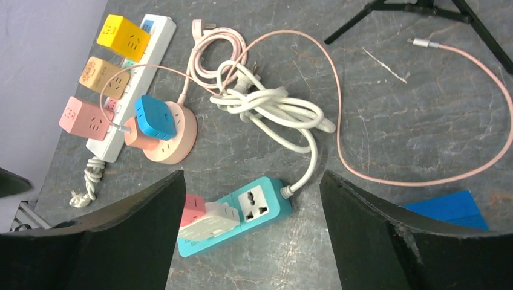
### Scanning the image column by column from right to left, which do you reach first, the pink socket block at column 82, row 122 or the white plug at column 219, row 220?
the white plug

### Should someone push the blue plug at column 155, row 122 rightward, as the camera sees it, to bring it within the gripper's reach?
yes

### Would rotating the camera to the right push the pink socket block at column 82, row 122 further from the centre of view?
yes

### With pixel x increasing to the right, is the image centre's x minus the blue plug at column 155, row 122's x-coordinate positive or negative?
positive

